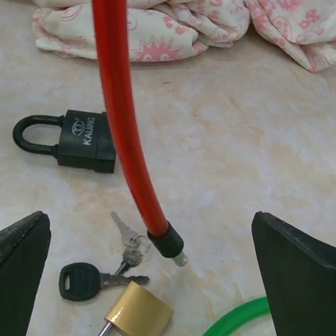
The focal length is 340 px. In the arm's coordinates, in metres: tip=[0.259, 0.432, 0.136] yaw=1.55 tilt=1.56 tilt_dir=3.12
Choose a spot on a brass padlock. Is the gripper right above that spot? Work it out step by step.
Brass padlock: pixel (137, 318)
Spot straight below the gripper: (116, 303)
Error right in the picture ≈ 0.015 m
Error up in the picture ≈ -0.010 m
Picture right, in the arm's axes = (cos(yaw), sin(yaw)) = (cos(1.55), sin(1.55)) = (0.021, 1.000)
Picture up, in the arm's axes = (-sin(yaw), cos(yaw)) = (-1.000, 0.021)
Move = error right · picture right + error up · picture up = 0.015 · (0.021, 1.000) + (-0.010) · (-1.000, 0.021) = (0.010, 0.015) m
Target = tip + move = (0.259, 0.432) + (0.010, 0.015) = (0.269, 0.447) m
Length of the move = √(0.010² + 0.015²) = 0.018 m
Lined up (within 0.02 m)? 0.018 < 0.02, so yes
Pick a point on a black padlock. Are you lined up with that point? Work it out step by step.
Black padlock: pixel (70, 139)
Spot straight below the gripper: (116, 303)
Error right in the picture ≈ -0.053 m
Error up in the picture ≈ 0.122 m
Picture right, in the arm's axes = (cos(yaw), sin(yaw)) = (cos(1.55), sin(1.55)) = (0.021, 1.000)
Picture up, in the arm's axes = (-sin(yaw), cos(yaw)) = (-1.000, 0.021)
Move = error right · picture right + error up · picture up = -0.053 · (0.021, 1.000) + 0.122 · (-1.000, 0.021) = (-0.123, -0.050) m
Target = tip + move = (0.259, 0.432) + (-0.123, -0.050) = (0.136, 0.382) m
Length of the move = √((-0.123)² + (-0.050)²) = 0.133 m
Lined up (within 0.02 m)? 0.133 ≥ 0.02, so no
